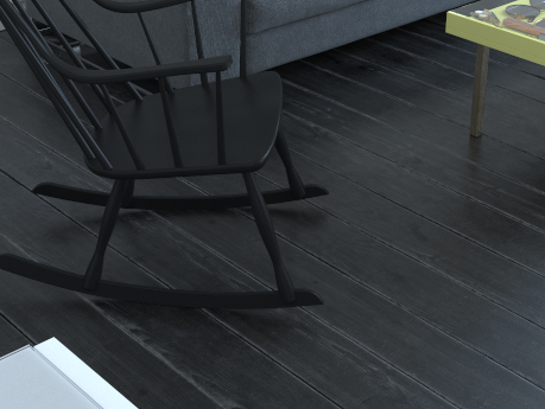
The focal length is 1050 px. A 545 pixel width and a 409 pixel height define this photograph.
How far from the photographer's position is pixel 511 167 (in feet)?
9.95

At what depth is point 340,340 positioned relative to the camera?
7.65 feet

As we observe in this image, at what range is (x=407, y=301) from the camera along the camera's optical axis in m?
2.46

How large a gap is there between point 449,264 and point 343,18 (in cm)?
133

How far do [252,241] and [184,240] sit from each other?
0.17 metres

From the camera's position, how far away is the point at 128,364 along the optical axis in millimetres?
2275

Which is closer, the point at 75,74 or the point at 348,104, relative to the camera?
the point at 75,74

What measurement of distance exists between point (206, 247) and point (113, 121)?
40cm

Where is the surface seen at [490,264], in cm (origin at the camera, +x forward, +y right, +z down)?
(259, 54, 15)

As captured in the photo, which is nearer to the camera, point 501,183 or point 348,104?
point 501,183

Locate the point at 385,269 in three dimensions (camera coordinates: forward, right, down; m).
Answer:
(2.58, 0.28, 0.16)

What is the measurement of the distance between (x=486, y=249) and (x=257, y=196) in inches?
27.1

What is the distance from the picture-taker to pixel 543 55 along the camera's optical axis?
283cm

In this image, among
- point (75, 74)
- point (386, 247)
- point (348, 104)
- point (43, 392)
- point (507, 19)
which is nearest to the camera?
point (75, 74)

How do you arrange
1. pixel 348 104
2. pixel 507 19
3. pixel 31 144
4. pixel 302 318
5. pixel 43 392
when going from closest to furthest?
pixel 302 318
pixel 31 144
pixel 348 104
pixel 43 392
pixel 507 19

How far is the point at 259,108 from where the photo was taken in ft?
8.10

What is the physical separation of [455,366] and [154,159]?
31.3 inches

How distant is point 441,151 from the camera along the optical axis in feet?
10.3

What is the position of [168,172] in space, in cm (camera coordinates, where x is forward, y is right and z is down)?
(228, -22, -7)

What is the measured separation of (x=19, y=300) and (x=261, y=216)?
2.03ft

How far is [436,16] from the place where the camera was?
420 cm

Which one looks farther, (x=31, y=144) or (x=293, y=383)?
(x=31, y=144)

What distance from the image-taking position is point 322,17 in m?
3.56
